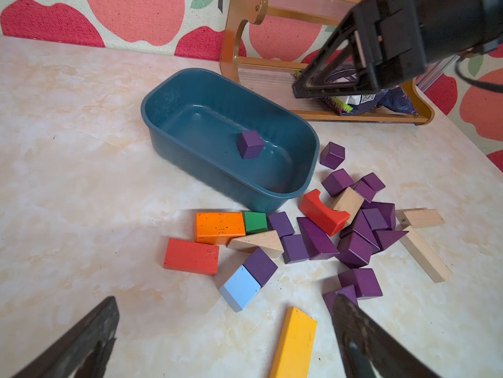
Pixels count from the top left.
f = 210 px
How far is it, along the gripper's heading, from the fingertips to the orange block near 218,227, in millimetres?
139 millimetres.
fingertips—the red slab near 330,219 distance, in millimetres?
234 millimetres.
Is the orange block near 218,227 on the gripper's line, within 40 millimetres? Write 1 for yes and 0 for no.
0
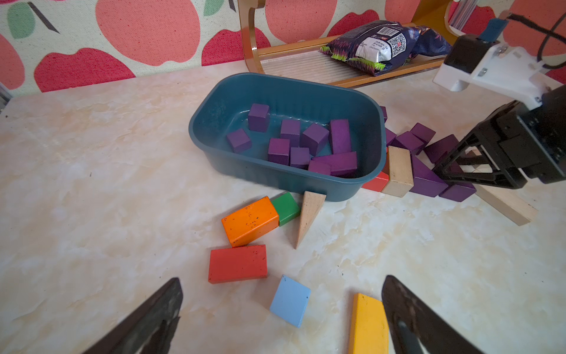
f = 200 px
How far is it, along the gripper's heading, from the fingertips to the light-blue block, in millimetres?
47 millimetres.
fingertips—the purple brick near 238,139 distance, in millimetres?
240 millimetres.
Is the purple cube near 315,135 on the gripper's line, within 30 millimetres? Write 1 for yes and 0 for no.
0
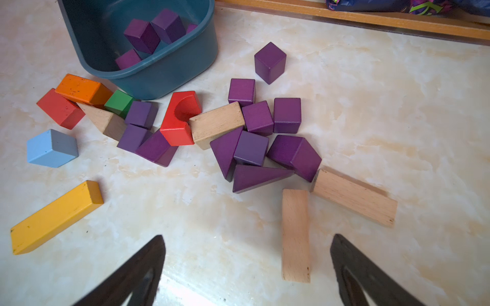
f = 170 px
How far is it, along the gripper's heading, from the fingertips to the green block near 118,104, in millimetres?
165 millimetres.
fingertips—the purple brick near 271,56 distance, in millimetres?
198 millimetres.
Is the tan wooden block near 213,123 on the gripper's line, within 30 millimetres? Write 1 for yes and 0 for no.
0
